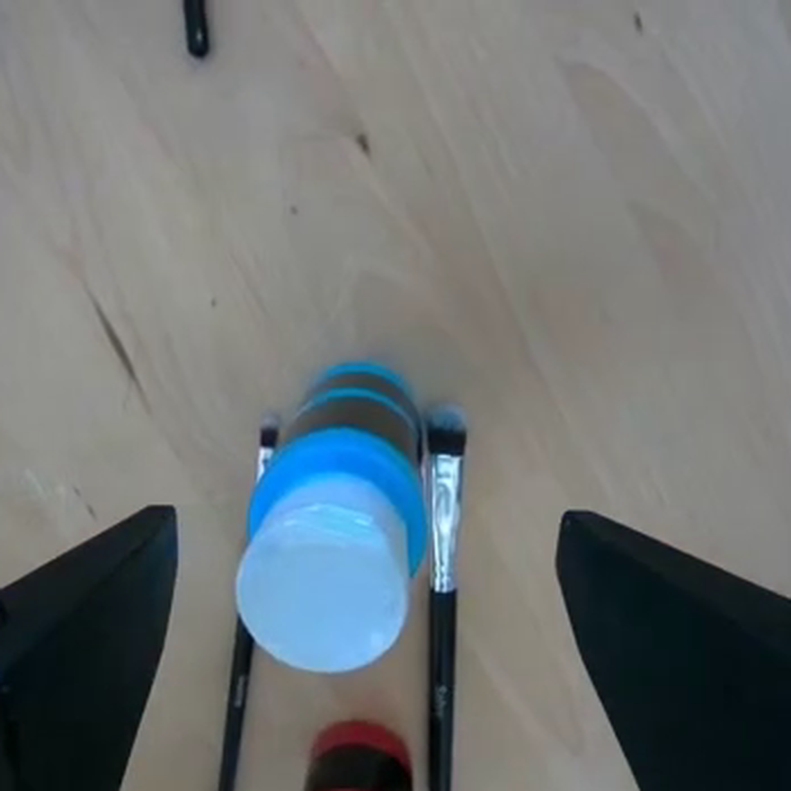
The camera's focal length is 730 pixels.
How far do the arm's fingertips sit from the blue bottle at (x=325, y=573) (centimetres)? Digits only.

0.8

